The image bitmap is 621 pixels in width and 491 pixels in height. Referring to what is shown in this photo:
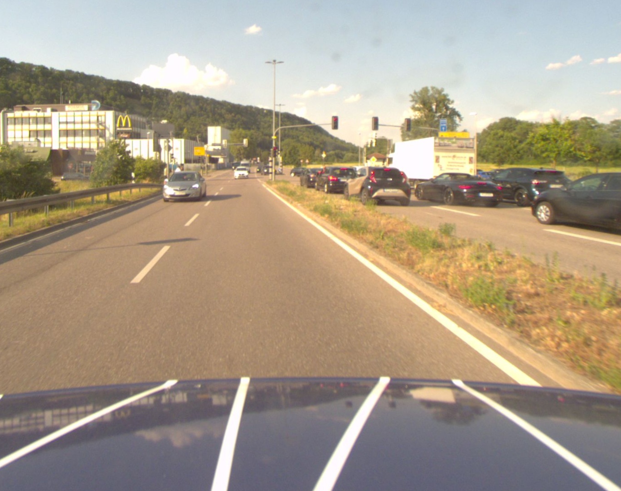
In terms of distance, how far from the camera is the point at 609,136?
87634 millimetres

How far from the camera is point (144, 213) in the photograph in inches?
581

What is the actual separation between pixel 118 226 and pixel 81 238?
1975 mm

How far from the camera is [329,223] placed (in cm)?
1048

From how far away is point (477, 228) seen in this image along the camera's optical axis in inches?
456

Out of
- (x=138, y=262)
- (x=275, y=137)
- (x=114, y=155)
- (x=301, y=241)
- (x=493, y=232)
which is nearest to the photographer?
(x=138, y=262)

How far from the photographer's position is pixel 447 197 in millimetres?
17642

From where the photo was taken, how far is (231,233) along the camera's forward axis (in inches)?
406

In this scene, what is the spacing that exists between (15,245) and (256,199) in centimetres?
1233

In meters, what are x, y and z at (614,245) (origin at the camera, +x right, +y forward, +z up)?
(6.25, 10.00, 0.12)

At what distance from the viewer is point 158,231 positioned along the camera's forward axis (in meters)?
10.5

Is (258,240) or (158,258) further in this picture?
(258,240)

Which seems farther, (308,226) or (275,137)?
(275,137)

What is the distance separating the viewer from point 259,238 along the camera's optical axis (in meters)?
9.62

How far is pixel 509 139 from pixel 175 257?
8737 centimetres

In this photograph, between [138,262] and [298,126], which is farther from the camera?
[298,126]

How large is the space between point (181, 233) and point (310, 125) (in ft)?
104

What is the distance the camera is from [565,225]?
11.4 m

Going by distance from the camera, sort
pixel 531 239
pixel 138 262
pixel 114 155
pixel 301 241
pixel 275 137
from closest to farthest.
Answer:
pixel 138 262 → pixel 301 241 → pixel 531 239 → pixel 114 155 → pixel 275 137

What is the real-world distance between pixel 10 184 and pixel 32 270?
1011cm

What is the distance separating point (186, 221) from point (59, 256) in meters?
5.19

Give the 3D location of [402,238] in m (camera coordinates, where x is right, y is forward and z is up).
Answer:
(1.76, 8.87, 0.19)

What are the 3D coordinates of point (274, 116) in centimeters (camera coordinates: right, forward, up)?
(-386, 4068, 1308)
